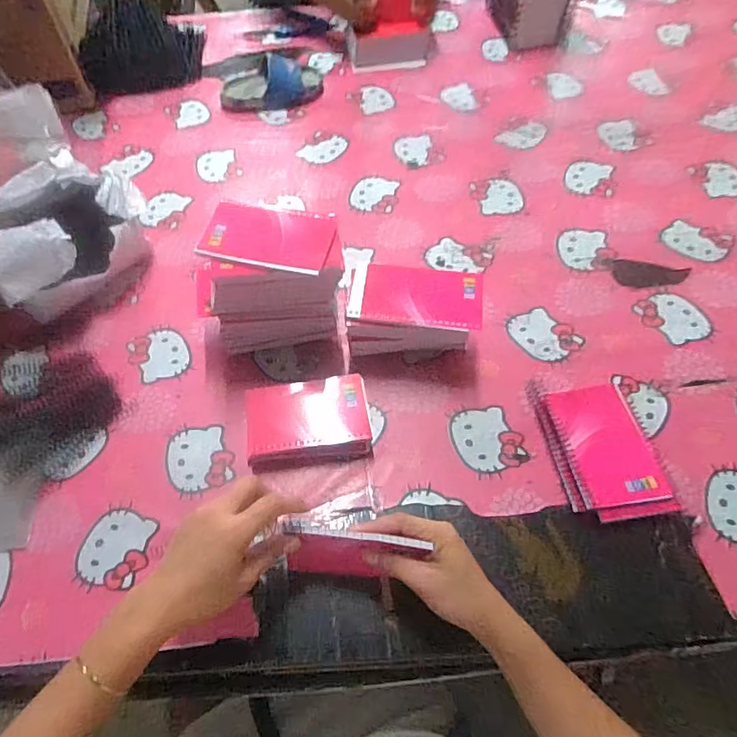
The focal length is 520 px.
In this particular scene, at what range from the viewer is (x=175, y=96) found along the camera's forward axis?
96.4 cm

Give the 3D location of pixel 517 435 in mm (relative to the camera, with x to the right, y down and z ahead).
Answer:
(160, 79, 592)

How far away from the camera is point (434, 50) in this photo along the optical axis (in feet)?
3.47

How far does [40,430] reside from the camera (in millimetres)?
559

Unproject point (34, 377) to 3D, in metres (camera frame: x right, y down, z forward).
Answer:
(-0.422, 0.014, 0.603)

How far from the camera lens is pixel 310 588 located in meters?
0.48

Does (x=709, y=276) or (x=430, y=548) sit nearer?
(x=430, y=548)

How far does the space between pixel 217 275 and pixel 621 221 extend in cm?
58.5

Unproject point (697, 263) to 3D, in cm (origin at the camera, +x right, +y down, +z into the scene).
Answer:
(42.3, -12.9, 75.4)

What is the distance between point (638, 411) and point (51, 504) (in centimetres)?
66.0

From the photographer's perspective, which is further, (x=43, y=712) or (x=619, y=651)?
(x=619, y=651)

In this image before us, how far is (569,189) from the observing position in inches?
33.24

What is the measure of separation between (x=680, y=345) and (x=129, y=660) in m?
0.68

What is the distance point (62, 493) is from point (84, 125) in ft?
2.27

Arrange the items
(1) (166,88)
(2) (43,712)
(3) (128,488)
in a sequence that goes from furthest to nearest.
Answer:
(1) (166,88) > (3) (128,488) > (2) (43,712)

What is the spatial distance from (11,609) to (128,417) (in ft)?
0.76

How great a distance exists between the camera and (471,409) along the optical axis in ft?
2.00

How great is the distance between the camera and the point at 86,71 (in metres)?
0.93

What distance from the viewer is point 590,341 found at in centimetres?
67.0

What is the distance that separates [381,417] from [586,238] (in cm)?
41.1

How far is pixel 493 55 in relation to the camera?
1.05m

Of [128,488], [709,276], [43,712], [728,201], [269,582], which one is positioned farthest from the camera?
[728,201]

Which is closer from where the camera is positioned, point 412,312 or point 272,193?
point 412,312
